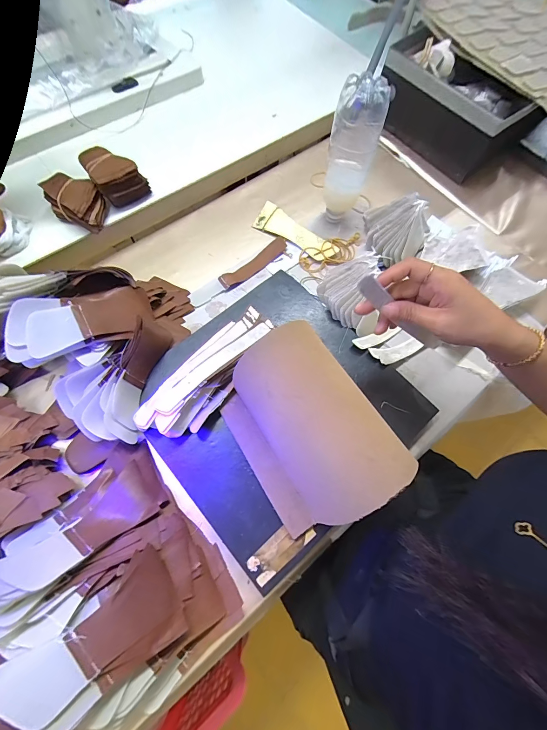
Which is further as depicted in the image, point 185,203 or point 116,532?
point 185,203

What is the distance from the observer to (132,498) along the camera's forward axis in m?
0.360

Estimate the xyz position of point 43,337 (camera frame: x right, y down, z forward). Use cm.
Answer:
(-25.7, -3.1, 35.6)

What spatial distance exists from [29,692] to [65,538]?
112 millimetres

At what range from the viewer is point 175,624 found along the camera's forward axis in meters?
0.317

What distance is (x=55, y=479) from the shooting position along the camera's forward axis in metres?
0.372

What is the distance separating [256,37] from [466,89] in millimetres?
656

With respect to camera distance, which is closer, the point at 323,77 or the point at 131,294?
the point at 131,294

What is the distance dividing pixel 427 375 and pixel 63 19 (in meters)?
0.847

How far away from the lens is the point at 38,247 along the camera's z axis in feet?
1.624

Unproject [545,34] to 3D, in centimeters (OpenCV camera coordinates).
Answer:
(48.4, -58.7, 56.5)

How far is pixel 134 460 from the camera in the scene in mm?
388

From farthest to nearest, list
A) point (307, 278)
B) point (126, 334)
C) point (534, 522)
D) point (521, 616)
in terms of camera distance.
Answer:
1. point (307, 278)
2. point (126, 334)
3. point (534, 522)
4. point (521, 616)

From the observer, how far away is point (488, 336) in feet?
0.982

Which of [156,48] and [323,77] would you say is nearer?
[156,48]

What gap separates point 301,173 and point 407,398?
1.467 feet

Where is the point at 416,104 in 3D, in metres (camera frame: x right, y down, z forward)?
(0.257, -0.467, 0.569)

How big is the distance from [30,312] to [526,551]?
0.485 m

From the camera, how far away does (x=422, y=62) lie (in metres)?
0.557

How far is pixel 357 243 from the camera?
1.777 feet

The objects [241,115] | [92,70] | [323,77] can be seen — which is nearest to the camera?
[92,70]

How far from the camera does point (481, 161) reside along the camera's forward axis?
587mm

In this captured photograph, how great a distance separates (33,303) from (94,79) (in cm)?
48.9
